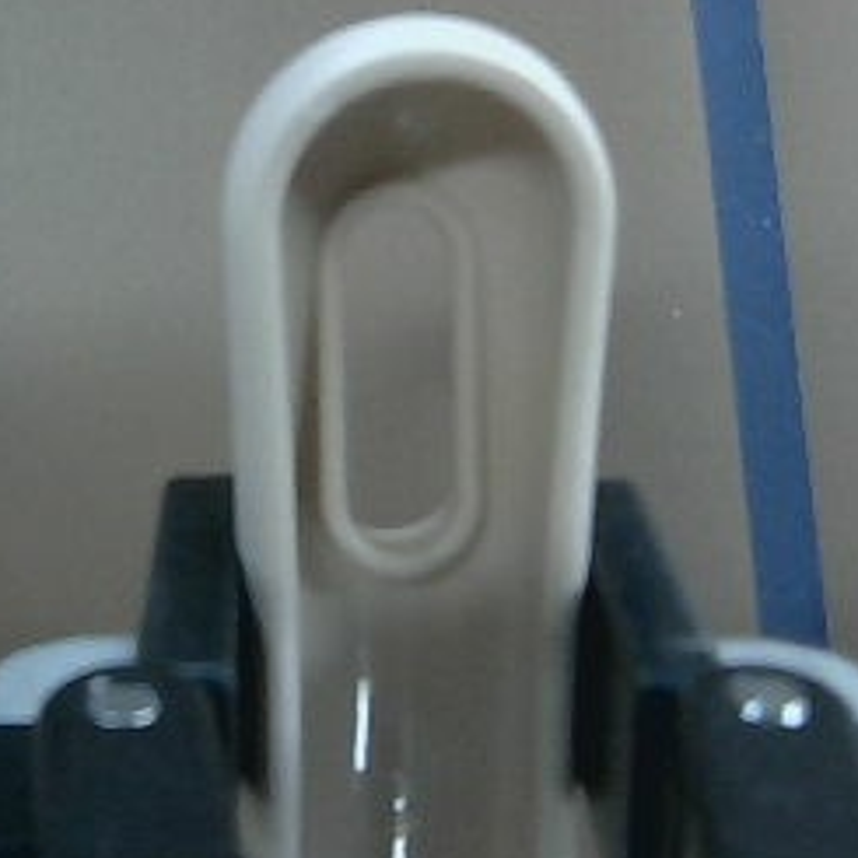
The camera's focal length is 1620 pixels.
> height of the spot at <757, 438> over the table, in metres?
~0.000 m
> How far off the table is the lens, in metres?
~0.216 m
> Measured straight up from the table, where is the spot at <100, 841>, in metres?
~0.121 m
